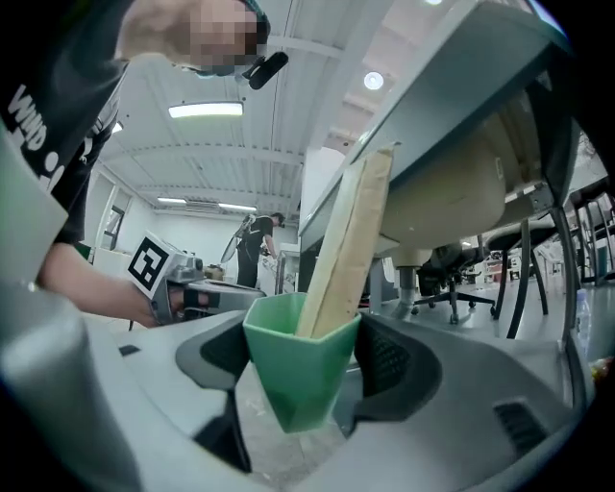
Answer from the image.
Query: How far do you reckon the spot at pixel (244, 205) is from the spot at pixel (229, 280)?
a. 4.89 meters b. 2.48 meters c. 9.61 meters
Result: b.
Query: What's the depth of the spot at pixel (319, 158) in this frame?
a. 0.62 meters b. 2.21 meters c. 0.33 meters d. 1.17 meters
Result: b.
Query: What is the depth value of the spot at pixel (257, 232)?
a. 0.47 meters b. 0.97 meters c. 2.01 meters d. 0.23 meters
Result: c.
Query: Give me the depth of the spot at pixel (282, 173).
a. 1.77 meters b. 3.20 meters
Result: b.
